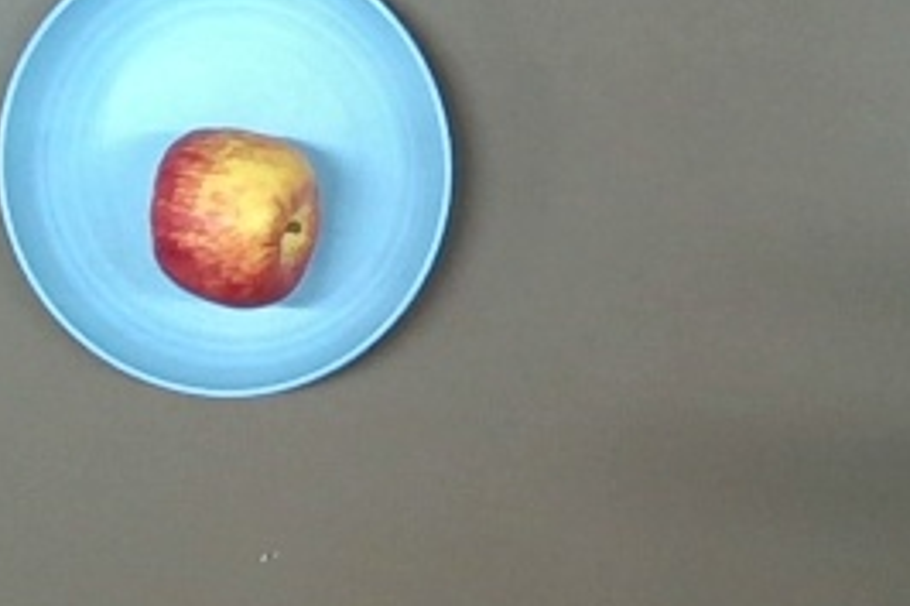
Input: which is longer irl, the blue plate located at (203, 29) or the apple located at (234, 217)
Answer in JSON.
Output: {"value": "blue plate"}
Input: Looking through the camera, how would the blue plate located at (203, 29) have to move, left/right, up/down and forward/back, to end up at the apple located at (234, 217)? In cm, please. Use signs: + is left and up and forward. Answer in JSON.
Output: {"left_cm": -2.4, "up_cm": -8.5, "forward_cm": -5.8}
